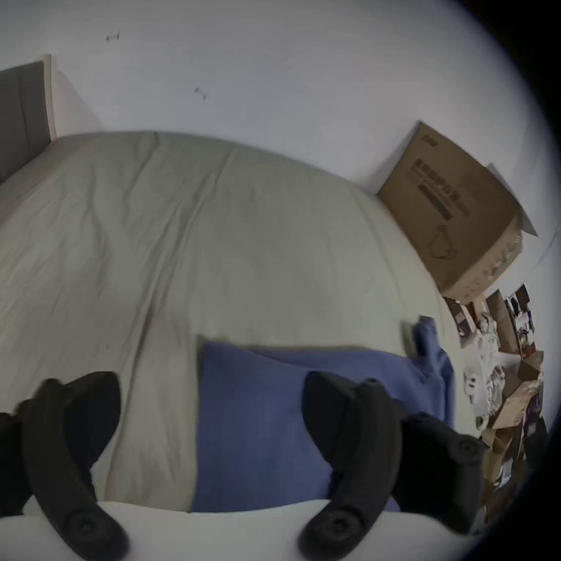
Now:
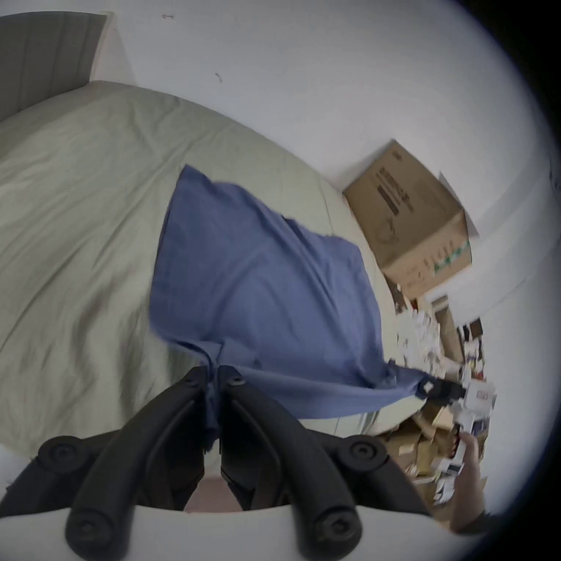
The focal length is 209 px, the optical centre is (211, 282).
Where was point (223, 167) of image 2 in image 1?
[245, 251]
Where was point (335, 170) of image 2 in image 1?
[366, 172]
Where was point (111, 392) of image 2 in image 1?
out of view
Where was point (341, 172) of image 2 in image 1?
[372, 172]
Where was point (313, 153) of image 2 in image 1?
[338, 158]
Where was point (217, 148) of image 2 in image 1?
[226, 210]
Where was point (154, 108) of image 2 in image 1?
[123, 164]
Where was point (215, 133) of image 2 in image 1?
[216, 178]
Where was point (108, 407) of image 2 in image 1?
out of view
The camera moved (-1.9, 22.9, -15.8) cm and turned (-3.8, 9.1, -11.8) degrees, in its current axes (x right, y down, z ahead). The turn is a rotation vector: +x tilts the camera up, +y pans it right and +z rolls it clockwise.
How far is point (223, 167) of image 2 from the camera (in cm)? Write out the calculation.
In image 1: (245, 251)
Lens distortion: too large to triangulate
Estimated depth ≈ 47.4 cm
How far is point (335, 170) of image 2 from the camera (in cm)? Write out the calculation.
In image 1: (366, 172)
Lens distortion: too large to triangulate
Estimated depth ≈ 94.4 cm
